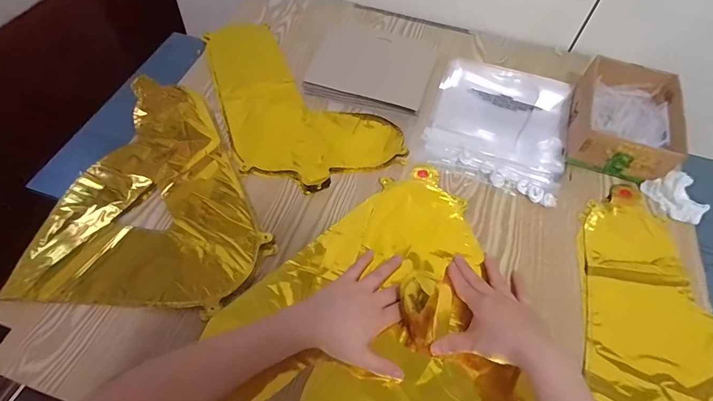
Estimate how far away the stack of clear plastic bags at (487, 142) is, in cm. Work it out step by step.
Opposite edges: (422, 133), (564, 168)
True span ~ 22.9 cm
Span in pixels = sqrt((564 - 422)**2 + (168 - 133)**2) = 146 px
Focal length ~ 400 px
Depth = focal length * true span / span in pixels = 400 * 22.9 / 146 = 62.7 cm
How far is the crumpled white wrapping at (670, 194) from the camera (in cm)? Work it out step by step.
Opposite edges: (658, 178), (697, 224)
True span ~ 8.2 cm
Span in pixels = sqrt((697 - 658)**2 + (224 - 178)**2) = 60 px
Depth = focal length * true span / span in pixels = 400 * 8.2 / 60 = 54.7 cm
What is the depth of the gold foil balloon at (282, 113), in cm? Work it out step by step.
Opposite edges: (207, 33), (383, 167)
True span ~ 35.6 cm
Span in pixels = sqrt((383 - 207)**2 + (167 - 33)**2) = 221 px
Depth = focal length * true span / span in pixels = 400 * 35.6 / 221 = 64.4 cm
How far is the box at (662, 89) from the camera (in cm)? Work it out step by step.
Opposite edges: (627, 62), (628, 180)
True span ~ 17.6 cm
Span in pixels = sqrt((628 - 627)**2 + (180 - 62)**2) = 118 px
Depth = focal length * true span / span in pixels = 400 * 17.6 / 118 = 59.7 cm
